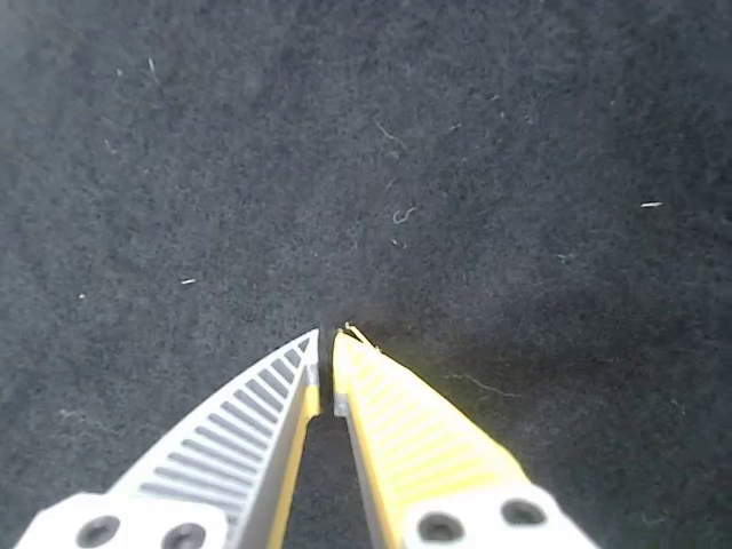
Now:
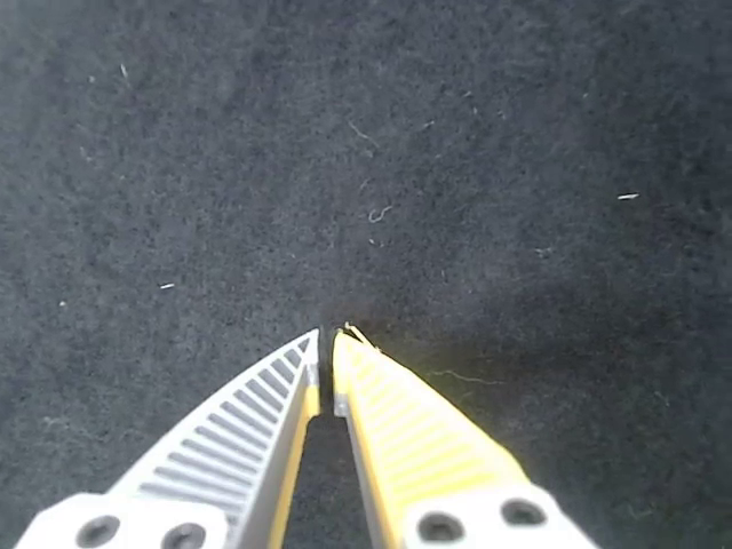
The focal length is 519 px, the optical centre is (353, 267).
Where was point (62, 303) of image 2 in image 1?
[81, 296]
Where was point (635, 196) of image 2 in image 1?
[658, 204]
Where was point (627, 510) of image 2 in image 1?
[640, 517]
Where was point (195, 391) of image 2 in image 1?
[211, 388]
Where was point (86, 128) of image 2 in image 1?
[112, 121]
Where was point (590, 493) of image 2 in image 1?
[604, 499]
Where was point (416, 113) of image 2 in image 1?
[443, 116]
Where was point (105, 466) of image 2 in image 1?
[120, 460]
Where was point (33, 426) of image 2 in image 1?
[49, 418]
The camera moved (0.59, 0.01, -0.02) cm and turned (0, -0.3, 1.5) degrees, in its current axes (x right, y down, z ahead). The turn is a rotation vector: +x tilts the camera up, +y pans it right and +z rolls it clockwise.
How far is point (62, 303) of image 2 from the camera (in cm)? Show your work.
Match in image 1: (81, 296)
Lens distortion: small
Without the rotation = (81, 296) rotated by (0, 0.3, -1.5) degrees = (85, 303)
Disparity in x = 85 - 62 = 23 px
Pixels from centre = 85 - 353 = -268 px
Depth = (focal length * move right - pixels from centre * move ahead) / disparity = (519 * 0.59 - (-268) * (-0.02)) / 23 = (306.21 - 5.36) / 23 = 300.85 / 23 = 13.1 cm
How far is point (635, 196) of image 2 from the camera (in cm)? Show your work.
Match in image 1: (658, 204)
Lens distortion: small
Without the rotation = (658, 204) rotated by (0, 0.3, -1.5) degrees = (660, 196)
Disparity in x = 660 - 635 = 25 px
Pixels from centre = 660 - 353 = 307 px
Depth = (focal length * move right - pixels from centre * move ahead) / disparity = (519 * 0.59 - 307 * (-0.02)) / 25 = (306.21 - (-6.14)) / 25 = 312.35 / 25 = 12.5 cm
